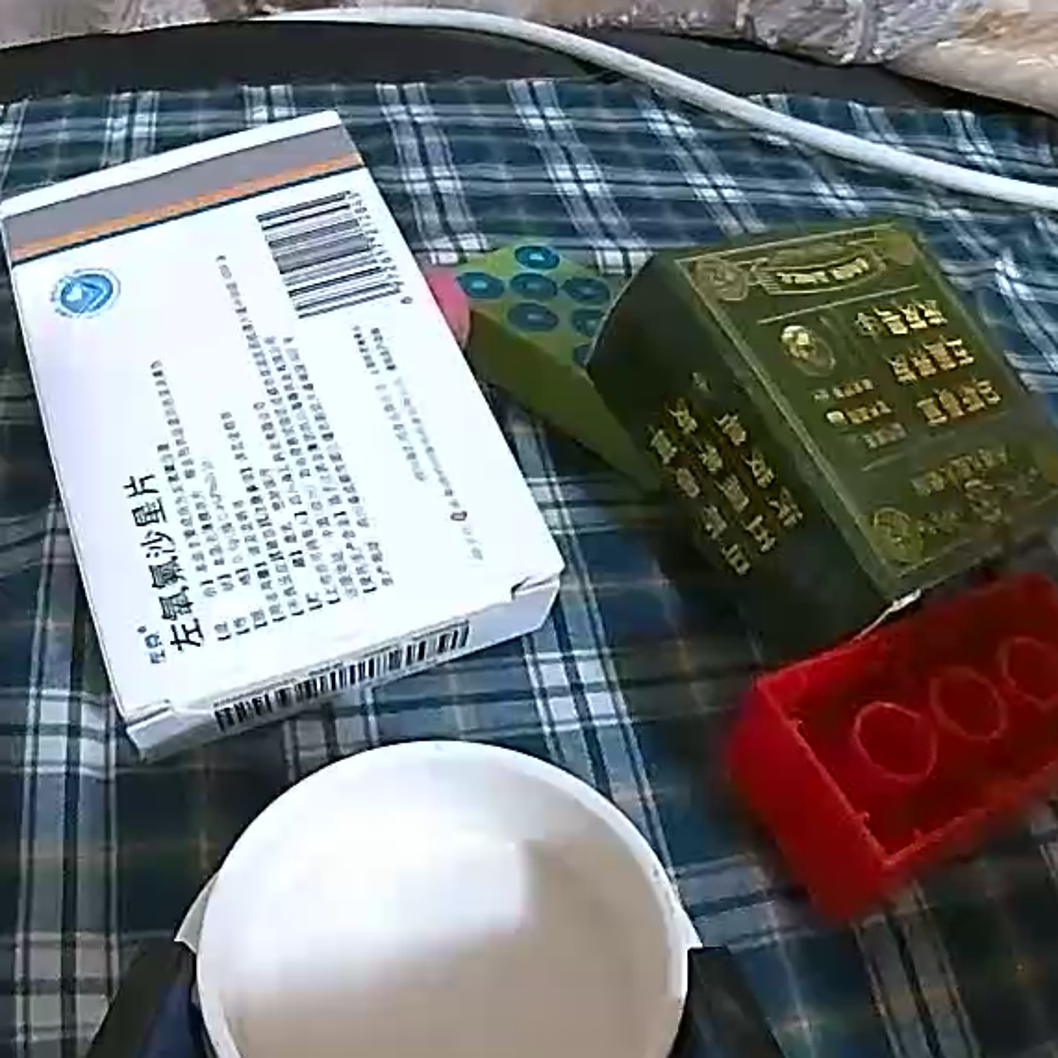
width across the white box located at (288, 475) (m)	0.06
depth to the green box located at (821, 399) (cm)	16
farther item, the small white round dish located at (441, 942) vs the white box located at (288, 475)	white box
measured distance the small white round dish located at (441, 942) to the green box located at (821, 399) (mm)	101
